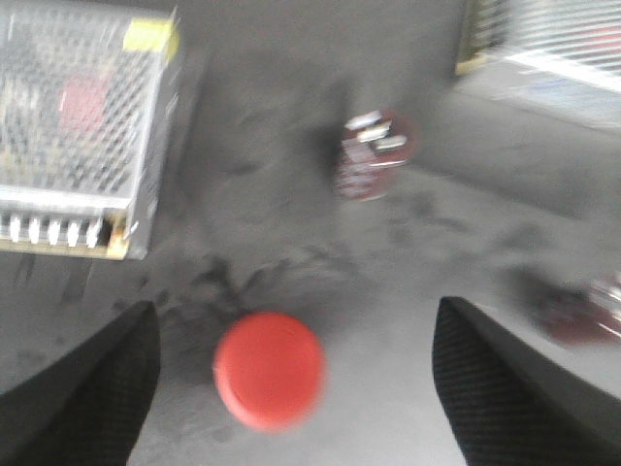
Input: How much left-right adjustment before the fingers are lined up with the yellow sticker at [150, 37]? Report lengths in cm. No need to be exact.
Output: left: 8
Input: How much left-right adjustment before the fingers are lined up with the metal box at [86, 126]? Report lengths in cm. No need to be exact.
Output: left: 11
Input: If the gripper moves 6 centimetres in the direction it points, is it still short of the metal box at [86, 126], or not? (yes/no)
Output: Yes.
Input: How much approach distance remains between the fingertips and the yellow sticker at [150, 37]? Report lengths in cm. No need to be exact. Leave out the unit.
Output: 18
Input: The metal box at [86, 126] relative to the end effector axis, up/down, as seen from the wrist camera? Report lengths in cm. No need to be exact.
Output: up: 2
